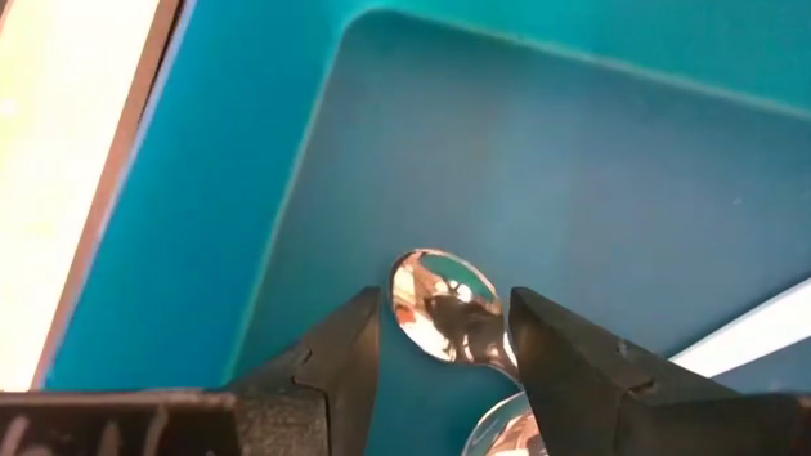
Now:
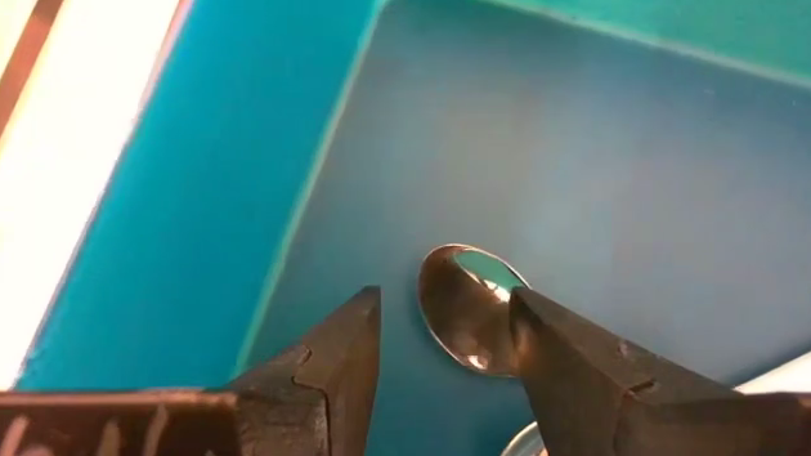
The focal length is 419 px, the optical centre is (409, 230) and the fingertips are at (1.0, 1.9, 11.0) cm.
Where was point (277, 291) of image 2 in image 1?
[262, 294]
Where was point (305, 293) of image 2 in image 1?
[289, 294]
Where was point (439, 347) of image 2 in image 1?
[410, 341]
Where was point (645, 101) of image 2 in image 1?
[585, 112]
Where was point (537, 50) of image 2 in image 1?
[488, 69]
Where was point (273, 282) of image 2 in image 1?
[258, 285]
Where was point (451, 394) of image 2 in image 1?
[425, 386]
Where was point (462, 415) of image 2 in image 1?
[436, 403]
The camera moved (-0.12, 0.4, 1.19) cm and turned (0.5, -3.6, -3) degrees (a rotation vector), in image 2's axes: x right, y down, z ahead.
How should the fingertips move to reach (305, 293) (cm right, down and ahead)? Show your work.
Same point in image 1: (289, 294)
Lens distortion: small
With the camera's turn undone = (289, 294) rotated by (-0.5, 3.6, 3) degrees = (314, 291)
Disparity in x = 314 - 305 = 9 px, too small to triangulate
Estimated depth: about 12.5 cm
Right of the camera = (x - centre x) * depth / focal length = (305 - 409) * 12.5 / 419 = -3.1 cm
Down from the camera = (y - centre y) * depth / focal length = (293 - 230) * 12.5 / 419 = 1.9 cm
From the fingertips = (right, down, depth) - fingertips = (-3.1, 1.9, 12.5) - (1.0, 1.9, 11.0) = (-4.1, 0.0, 1.5) cm
Is that point where the fingertips would close? maybe
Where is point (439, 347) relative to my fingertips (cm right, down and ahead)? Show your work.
Same point in image 1: (410, 341)
Lens distortion: small
With the camera's turn undone = (410, 341) rotated by (-0.5, 3.6, 3) degrees = (430, 346)
Disparity in x = 430 - 439 = -9 px, too small to triangulate
Estimated depth: about 12.1 cm
Right of the camera = (x - centre x) * depth / focal length = (439 - 409) * 12.1 / 419 = 0.9 cm
Down from the camera = (y - centre y) * depth / focal length = (347 - 230) * 12.1 / 419 = 3.4 cm
From the fingertips = (right, down, depth) - fingertips = (0.9, 3.4, 12.1) - (1.0, 1.9, 11.0) = (-0.1, 1.5, 1.1) cm
Is that point where the fingertips would close? maybe
